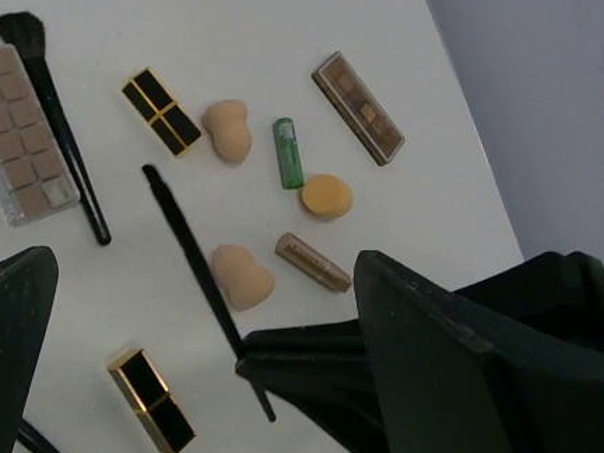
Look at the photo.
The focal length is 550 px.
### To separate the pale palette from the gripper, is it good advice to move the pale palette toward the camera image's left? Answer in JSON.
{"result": "yes"}

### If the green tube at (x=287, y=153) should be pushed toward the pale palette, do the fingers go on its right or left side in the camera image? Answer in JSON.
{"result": "right"}

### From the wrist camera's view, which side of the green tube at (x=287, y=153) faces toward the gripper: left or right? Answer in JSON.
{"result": "left"}

